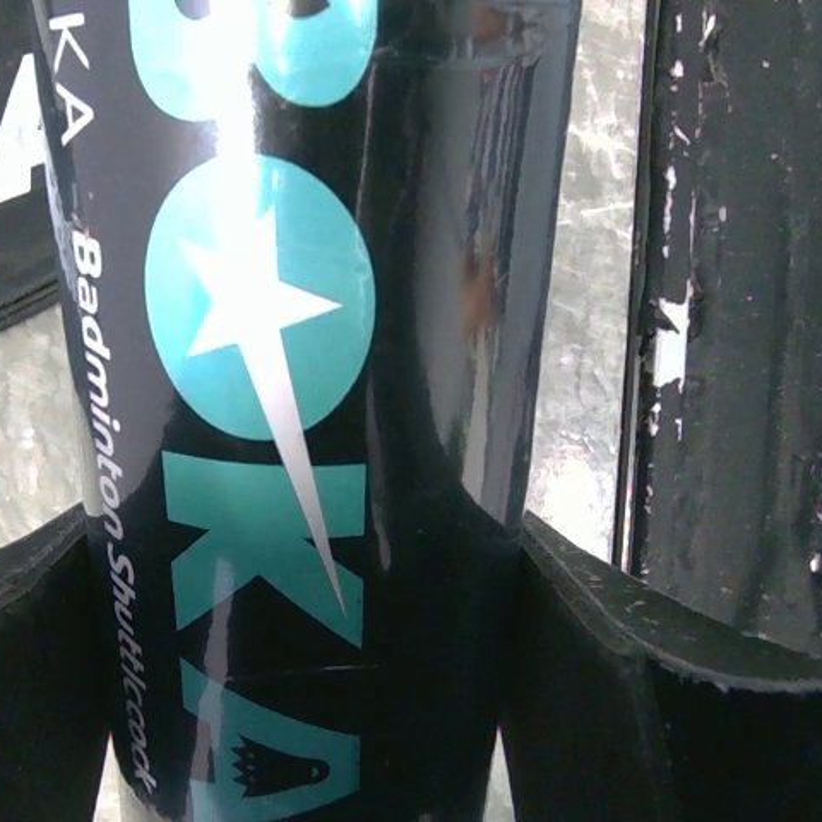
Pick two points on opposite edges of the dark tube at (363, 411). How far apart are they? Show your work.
Physical size ≈ 5.5 cm
Opposite edges: (83, 411), (531, 411)
Size in the image = 531 - 83 = 448 px
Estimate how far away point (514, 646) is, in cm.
11.0
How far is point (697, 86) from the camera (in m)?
0.254
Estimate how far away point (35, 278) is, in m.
0.256
